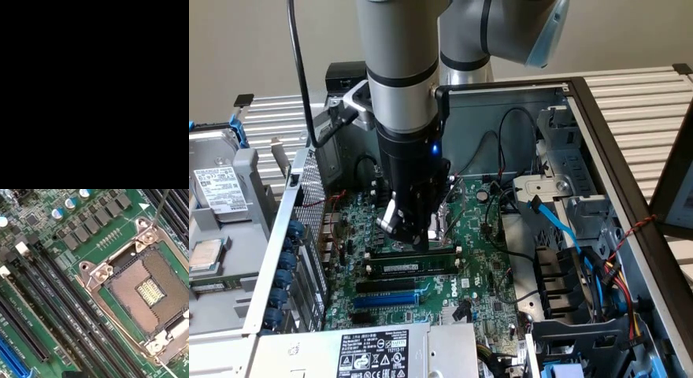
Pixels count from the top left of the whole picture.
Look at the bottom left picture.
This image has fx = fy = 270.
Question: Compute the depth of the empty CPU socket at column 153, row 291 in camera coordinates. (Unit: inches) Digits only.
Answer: 8.3

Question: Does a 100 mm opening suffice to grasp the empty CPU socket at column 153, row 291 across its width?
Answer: Yes.

